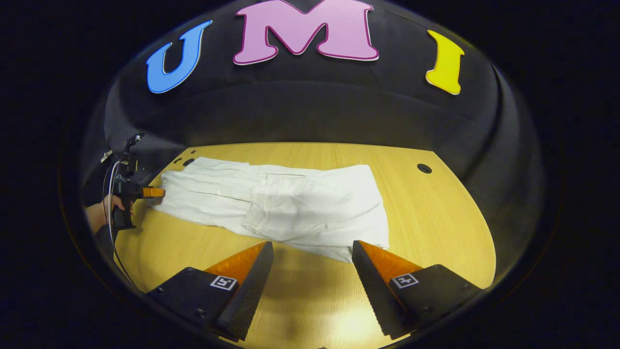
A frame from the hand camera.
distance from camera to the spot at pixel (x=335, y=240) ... 22.3 cm.
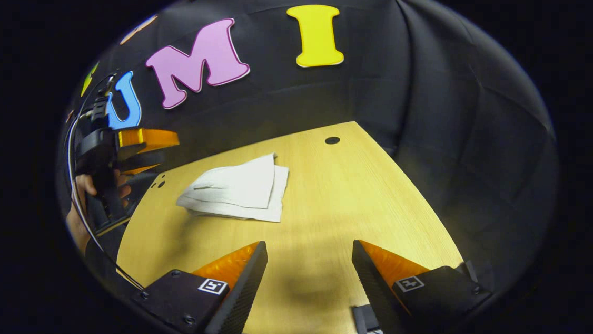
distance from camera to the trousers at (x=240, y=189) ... 43.1 cm.
